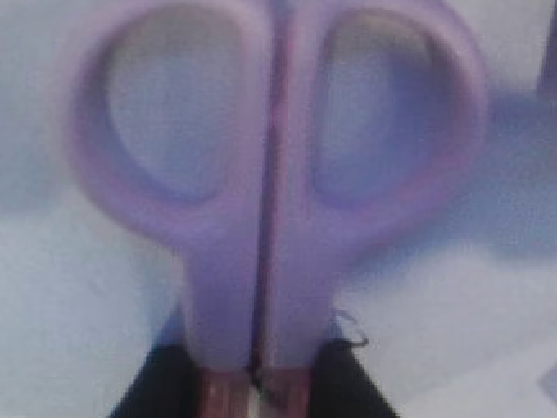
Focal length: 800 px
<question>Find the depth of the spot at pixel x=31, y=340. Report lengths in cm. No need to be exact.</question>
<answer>11</answer>
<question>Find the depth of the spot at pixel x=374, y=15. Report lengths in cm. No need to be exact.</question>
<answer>10</answer>
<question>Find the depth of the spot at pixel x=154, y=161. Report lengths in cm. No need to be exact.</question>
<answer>10</answer>
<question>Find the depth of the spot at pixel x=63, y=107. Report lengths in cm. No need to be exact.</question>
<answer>10</answer>
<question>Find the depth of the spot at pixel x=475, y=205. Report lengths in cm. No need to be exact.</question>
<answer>11</answer>
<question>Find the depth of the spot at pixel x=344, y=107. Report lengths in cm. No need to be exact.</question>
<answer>10</answer>
